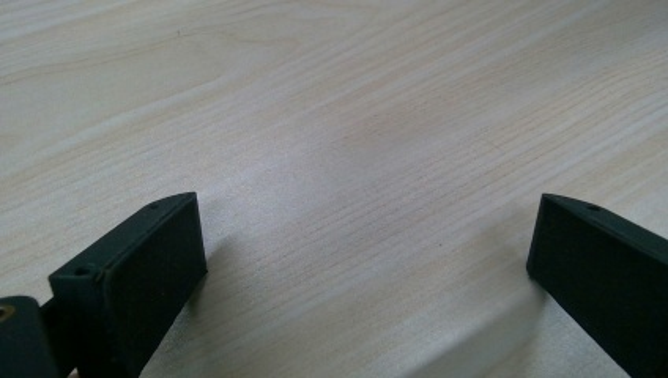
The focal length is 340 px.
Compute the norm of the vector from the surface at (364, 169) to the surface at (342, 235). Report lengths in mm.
24 mm.

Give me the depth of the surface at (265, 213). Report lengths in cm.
10.5 cm.

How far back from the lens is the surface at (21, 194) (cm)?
10.8 cm.

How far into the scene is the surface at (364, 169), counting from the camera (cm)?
11.2 cm.

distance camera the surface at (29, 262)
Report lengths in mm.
98 mm.

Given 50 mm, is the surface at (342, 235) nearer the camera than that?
No.

